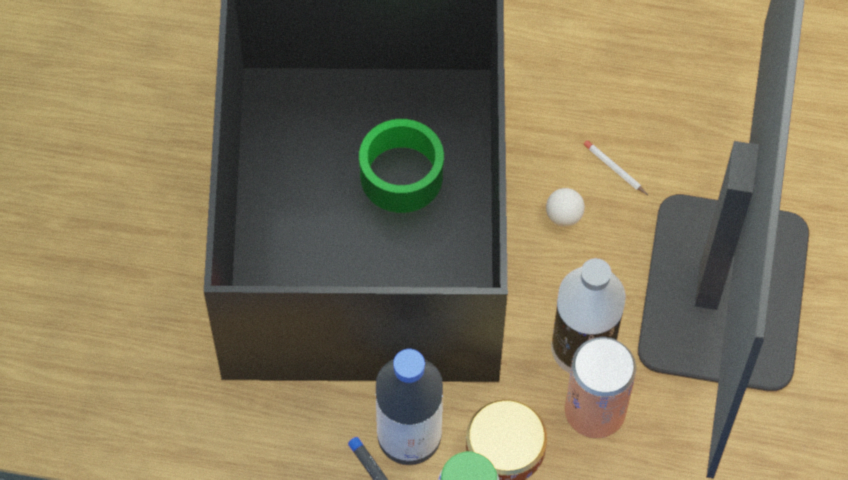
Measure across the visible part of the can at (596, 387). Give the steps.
True size ≈ 6.3 cm
Edge pixels: (569, 382), (630, 393)
Apparent size = sqrt((630 - 569)^2 + (393 - 382)^2) = 62 px
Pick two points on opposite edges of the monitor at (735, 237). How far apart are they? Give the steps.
True size ≈ 16.9 cm
Edge pixels: (655, 228), (807, 245)
Apparent size = sqrt((807 - 655)^2 + (245 - 228)^2) = 153 px
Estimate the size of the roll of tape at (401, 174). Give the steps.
True size ≈ 10.5 cm
Edge pixels: (401, 119), (401, 212)
Apparent size = 212 - 119 = 93 px
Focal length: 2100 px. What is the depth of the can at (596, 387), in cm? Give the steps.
Depth = focal length * true size / apparent size = 2100 * 6.3 / 62 = 213.4 cm
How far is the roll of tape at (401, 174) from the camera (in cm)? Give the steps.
Depth = focal length * true size / apparent size = 2100 * 10.5 / 93 = 237.1 cm
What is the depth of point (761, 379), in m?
2.26
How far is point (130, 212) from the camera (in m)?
2.36
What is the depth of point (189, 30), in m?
2.47
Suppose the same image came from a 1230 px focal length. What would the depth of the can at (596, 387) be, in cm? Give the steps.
Depth = focal length * true size / apparent size = 1230 * 6.3 / 62 = 125.0 cm
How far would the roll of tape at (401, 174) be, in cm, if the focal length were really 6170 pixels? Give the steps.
Depth = focal length * true size / apparent size = 6170 * 10.5 / 93 = 696.6 cm
